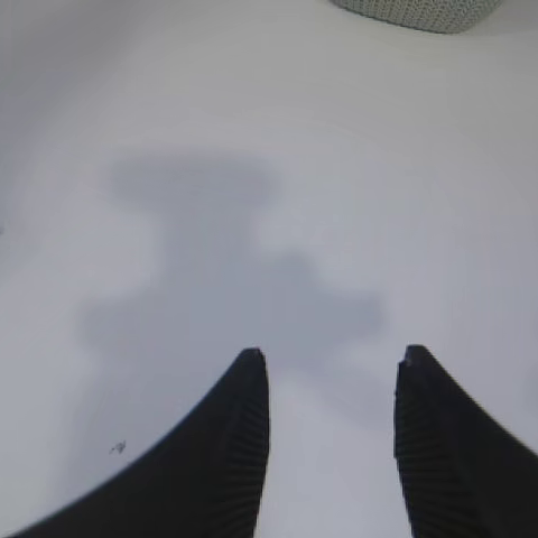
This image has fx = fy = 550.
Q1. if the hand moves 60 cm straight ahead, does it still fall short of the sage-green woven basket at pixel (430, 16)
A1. nope

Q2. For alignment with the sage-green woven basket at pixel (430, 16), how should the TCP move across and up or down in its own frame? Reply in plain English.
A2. Aligning the claw with the sage-green woven basket at pixel (430, 16) in the tool frame takes 0.072 m to the right and 0.062 m up.

